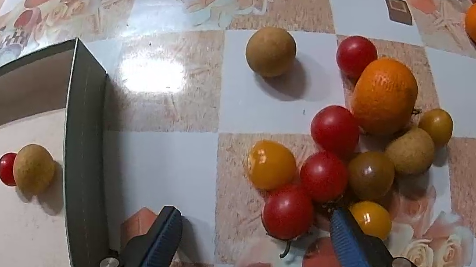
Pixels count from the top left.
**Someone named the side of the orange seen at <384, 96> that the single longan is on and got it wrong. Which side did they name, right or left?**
Right

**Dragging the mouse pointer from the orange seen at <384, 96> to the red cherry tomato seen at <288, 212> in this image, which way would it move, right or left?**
Left

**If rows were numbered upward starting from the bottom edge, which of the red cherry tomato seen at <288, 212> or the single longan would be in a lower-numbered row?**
The red cherry tomato

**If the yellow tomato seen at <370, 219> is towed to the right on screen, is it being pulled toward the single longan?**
No

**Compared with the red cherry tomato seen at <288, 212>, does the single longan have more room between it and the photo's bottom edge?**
Yes

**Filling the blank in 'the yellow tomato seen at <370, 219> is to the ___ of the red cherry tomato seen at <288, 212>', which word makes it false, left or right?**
Left

